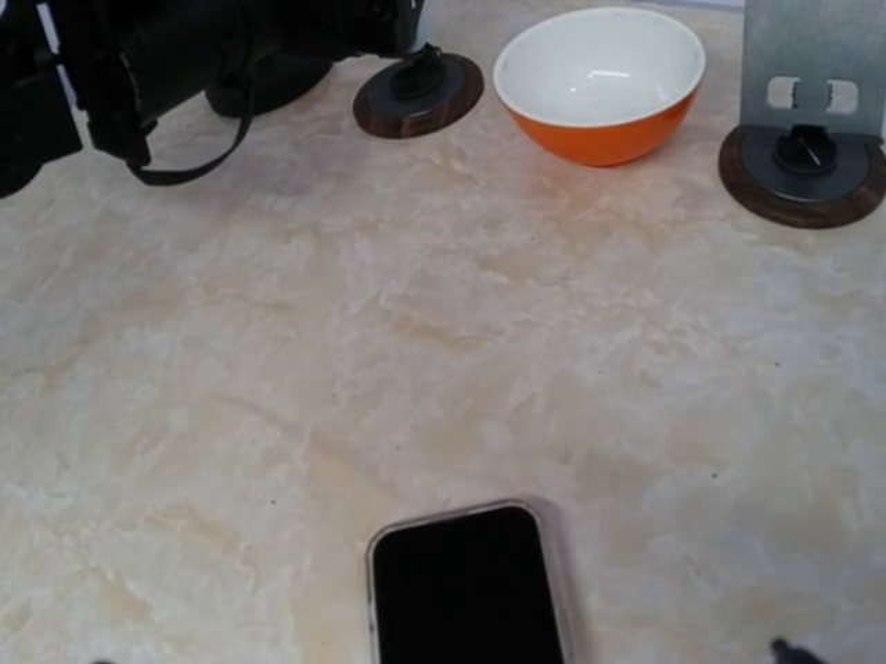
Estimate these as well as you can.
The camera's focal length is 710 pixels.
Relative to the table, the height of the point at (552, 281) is 0mm.
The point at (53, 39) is 190mm above the table.
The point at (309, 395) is 0mm above the table.
